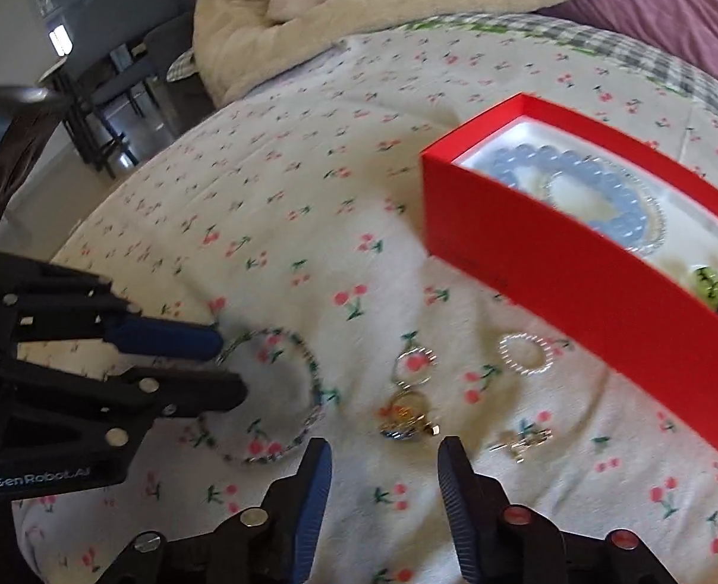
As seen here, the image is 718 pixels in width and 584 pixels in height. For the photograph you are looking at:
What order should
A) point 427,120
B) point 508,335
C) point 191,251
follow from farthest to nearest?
point 427,120 → point 191,251 → point 508,335

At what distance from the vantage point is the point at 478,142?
0.514 feet

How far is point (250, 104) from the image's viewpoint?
0.398 meters

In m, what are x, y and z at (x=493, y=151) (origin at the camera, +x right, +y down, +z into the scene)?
(0.061, -0.068, 0.156)

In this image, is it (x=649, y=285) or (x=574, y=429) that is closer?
(x=649, y=285)

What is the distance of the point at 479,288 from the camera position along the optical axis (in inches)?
6.19

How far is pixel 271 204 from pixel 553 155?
6.42 inches

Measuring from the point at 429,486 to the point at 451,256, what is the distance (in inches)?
3.98

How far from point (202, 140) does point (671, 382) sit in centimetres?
44.1

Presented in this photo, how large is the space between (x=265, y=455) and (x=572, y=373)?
4.96 inches

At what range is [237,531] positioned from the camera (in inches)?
2.53

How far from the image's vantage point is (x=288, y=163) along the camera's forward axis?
254 mm

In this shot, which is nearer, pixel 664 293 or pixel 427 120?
pixel 664 293

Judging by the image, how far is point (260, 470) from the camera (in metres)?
0.125

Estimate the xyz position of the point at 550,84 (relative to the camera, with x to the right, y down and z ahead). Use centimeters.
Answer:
(16.6, -19.9, 26.3)

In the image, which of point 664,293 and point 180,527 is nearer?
point 664,293

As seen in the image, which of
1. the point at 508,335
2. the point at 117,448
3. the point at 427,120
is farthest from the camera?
the point at 427,120

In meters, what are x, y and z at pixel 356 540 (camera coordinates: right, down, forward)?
(-0.002, 0.085, 0.105)

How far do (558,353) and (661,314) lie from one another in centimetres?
4.8

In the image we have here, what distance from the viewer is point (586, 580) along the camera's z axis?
0.158ft

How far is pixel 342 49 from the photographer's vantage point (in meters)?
0.421

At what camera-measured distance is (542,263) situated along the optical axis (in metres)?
0.125

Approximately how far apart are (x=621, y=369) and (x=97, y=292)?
232 mm
